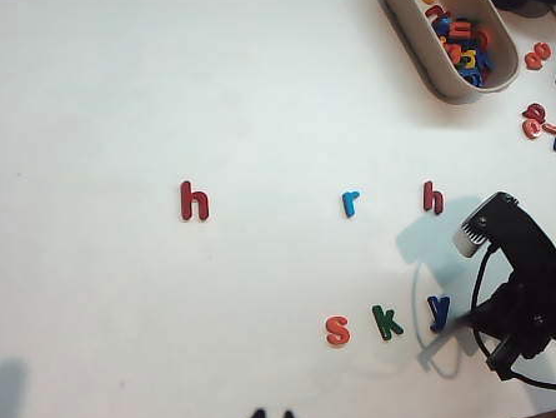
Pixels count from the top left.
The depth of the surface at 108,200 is 45 centimetres.
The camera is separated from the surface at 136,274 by 44 centimetres.
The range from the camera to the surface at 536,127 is 66 centimetres.
